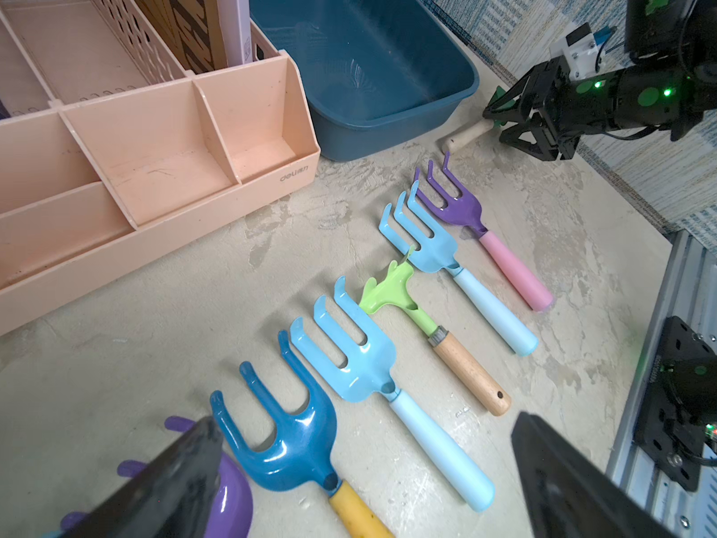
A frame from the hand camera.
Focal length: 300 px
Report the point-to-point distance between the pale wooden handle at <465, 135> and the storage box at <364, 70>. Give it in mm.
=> 166
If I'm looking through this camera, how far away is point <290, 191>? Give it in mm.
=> 305
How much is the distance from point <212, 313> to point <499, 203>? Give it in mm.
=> 362
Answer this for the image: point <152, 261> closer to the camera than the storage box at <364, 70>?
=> yes
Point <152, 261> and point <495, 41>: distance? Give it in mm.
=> 693
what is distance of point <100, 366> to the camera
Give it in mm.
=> 221
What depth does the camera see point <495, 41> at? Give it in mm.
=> 580
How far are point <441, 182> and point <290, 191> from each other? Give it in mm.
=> 194
